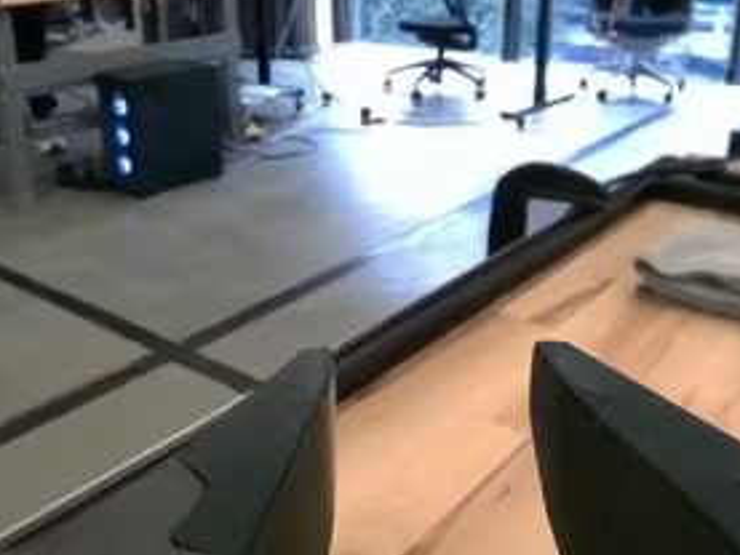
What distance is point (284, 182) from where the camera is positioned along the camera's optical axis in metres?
3.601

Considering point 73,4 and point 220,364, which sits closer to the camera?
point 220,364

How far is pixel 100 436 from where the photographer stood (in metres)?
1.893

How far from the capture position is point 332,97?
4.809 m

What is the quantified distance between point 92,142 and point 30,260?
85.4 centimetres

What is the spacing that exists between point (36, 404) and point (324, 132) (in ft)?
8.581

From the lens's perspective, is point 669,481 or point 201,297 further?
point 201,297

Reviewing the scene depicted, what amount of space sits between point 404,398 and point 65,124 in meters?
3.273

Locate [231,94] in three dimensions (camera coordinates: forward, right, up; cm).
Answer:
(357.6, -58.4, 76.6)

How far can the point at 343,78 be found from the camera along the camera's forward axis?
16.993 feet

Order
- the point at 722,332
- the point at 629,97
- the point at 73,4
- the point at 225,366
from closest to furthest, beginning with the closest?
the point at 722,332 → the point at 225,366 → the point at 73,4 → the point at 629,97

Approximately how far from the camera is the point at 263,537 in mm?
65

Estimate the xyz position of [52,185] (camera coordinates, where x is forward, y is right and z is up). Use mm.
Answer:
(3545, -1324, 384)

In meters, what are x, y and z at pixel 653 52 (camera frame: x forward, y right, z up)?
(4.615, 1.513, 1.212)

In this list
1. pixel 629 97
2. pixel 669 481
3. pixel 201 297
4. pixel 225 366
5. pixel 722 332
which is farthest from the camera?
pixel 629 97

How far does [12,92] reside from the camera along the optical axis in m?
3.074

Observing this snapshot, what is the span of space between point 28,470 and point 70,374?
40.1 cm

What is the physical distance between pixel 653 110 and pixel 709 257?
13.590ft

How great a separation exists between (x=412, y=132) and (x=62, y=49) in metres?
1.757

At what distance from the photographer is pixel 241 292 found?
8.461ft

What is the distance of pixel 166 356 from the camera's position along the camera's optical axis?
2226mm

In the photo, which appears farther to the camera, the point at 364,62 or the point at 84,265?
the point at 364,62

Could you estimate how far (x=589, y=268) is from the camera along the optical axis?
2.107ft
